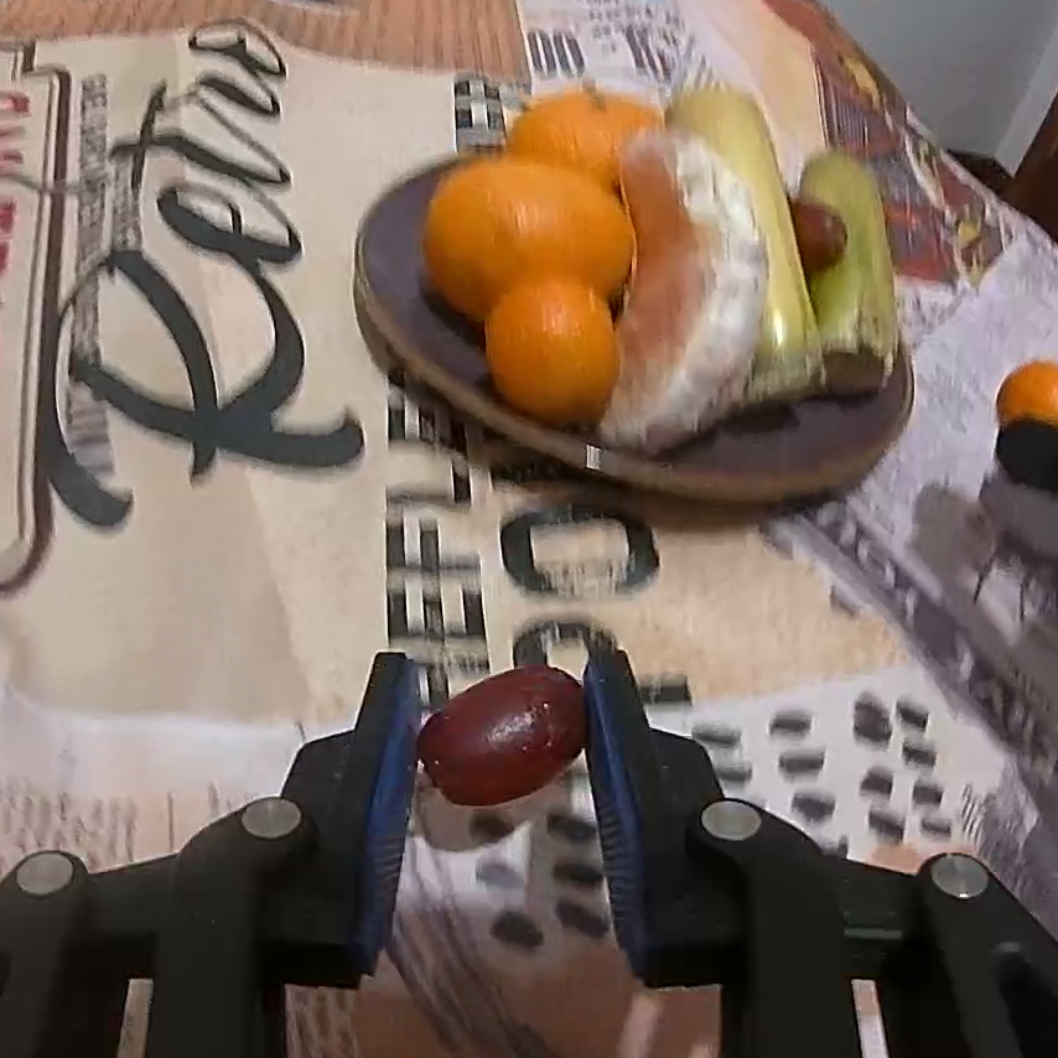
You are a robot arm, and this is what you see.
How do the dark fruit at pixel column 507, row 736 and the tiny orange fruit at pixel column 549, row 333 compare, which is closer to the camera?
The dark fruit.
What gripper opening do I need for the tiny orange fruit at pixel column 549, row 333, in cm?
~3.2cm.
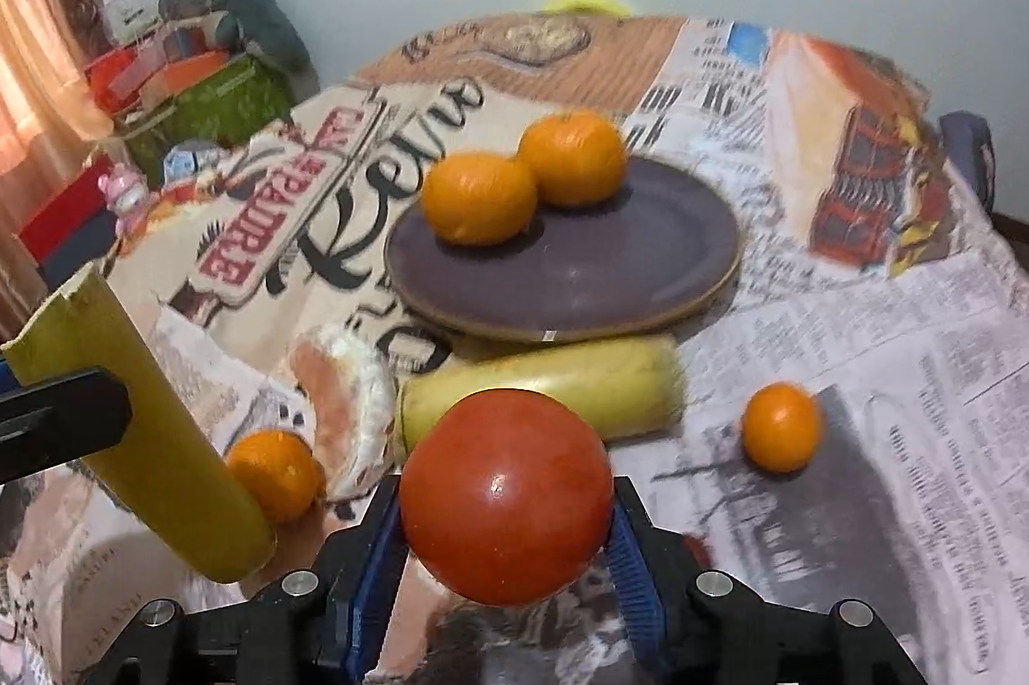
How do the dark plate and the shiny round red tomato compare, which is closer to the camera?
The shiny round red tomato.
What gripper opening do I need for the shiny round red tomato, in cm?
~4.4cm.
